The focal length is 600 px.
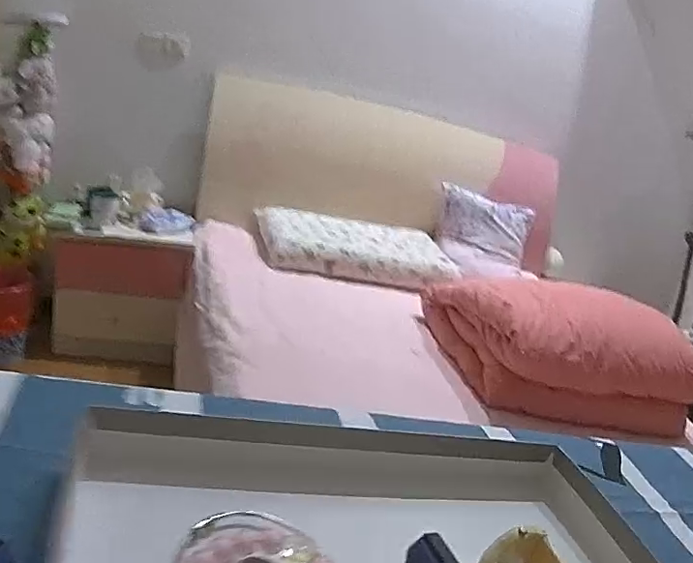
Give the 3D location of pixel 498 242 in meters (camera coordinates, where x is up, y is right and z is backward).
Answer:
(0.170, 0.611, -2.334)

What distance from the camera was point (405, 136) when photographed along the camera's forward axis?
2.266 meters

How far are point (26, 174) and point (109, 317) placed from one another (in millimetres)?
579

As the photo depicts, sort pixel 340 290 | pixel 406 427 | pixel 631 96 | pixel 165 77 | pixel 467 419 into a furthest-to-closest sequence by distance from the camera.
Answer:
pixel 631 96 > pixel 165 77 > pixel 340 290 > pixel 467 419 > pixel 406 427

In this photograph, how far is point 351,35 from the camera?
7.098ft

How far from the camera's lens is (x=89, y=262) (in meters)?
1.800

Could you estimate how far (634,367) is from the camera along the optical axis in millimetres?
1290

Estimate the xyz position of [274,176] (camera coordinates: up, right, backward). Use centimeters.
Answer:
(38.8, -25.3, -216.5)

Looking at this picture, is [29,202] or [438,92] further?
[438,92]

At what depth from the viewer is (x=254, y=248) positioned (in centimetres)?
195.7

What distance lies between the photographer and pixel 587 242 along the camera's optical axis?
8.899 ft

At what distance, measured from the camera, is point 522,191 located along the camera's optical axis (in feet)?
8.008

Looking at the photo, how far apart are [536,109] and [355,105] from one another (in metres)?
0.843

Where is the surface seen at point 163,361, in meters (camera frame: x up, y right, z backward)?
(-0.267, -0.624, -1.954)

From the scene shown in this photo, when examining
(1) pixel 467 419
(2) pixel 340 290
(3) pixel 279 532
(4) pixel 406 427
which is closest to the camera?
(3) pixel 279 532

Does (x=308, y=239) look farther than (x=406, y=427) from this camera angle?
Yes

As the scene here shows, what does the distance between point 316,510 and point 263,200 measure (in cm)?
192.6

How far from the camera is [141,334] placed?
6.277 ft

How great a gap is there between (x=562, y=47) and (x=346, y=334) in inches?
71.70

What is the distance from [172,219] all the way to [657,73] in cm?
242.4

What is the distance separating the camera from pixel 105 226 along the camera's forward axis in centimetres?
183.7

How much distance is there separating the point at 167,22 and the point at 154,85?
0.247 meters
